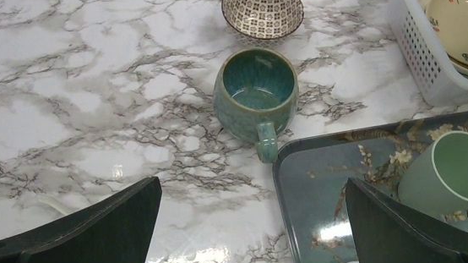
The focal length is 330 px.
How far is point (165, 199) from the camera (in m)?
0.40
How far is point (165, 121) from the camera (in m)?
0.44
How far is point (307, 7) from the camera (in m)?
0.56
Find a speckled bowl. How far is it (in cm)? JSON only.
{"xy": [261, 8], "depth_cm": 51.0}
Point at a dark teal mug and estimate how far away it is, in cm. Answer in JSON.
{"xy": [256, 89], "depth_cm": 46.0}
